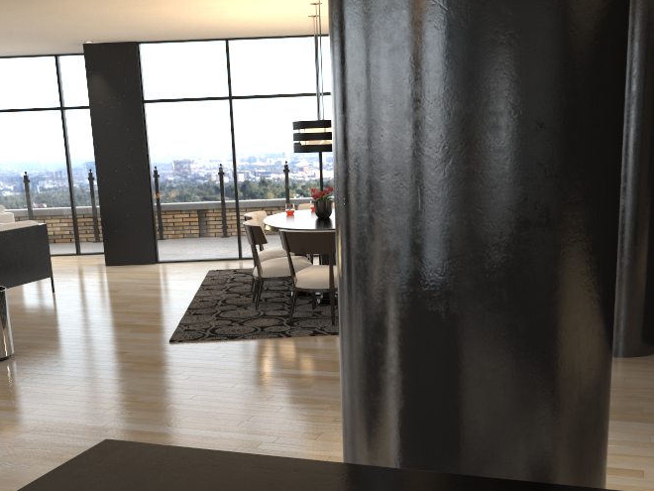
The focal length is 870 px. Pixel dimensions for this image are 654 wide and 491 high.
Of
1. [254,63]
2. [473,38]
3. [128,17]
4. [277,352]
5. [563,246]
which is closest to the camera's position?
[473,38]

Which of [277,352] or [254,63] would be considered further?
[254,63]

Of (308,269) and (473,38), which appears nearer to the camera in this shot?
(473,38)

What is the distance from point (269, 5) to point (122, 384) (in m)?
4.25

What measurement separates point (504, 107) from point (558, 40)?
0.22 m

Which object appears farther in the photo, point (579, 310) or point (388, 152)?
point (579, 310)

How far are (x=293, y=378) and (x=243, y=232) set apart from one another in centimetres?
590

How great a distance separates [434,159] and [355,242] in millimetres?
304

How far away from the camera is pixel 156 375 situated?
5.99 meters

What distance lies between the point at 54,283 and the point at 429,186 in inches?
342

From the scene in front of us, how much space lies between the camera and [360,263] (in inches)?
92.6

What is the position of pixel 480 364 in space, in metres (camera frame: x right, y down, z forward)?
(0.41, 0.32, 2.31)

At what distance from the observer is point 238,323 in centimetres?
751

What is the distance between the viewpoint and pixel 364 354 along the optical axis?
93.6 inches

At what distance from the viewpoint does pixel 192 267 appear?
11.0 meters

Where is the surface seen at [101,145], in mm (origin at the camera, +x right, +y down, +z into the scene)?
(-2835, -1242, 11237)

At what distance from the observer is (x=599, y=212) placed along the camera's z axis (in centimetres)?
244

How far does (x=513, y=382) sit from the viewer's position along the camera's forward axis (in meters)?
2.34

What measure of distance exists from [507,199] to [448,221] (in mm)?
162

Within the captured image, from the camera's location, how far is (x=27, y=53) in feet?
39.3

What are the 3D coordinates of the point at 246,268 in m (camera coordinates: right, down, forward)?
(-0.98, 0.28, 10.65)

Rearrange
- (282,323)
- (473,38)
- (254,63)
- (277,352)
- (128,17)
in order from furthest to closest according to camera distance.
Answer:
1. (254,63)
2. (128,17)
3. (282,323)
4. (277,352)
5. (473,38)

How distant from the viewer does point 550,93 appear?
2281 mm
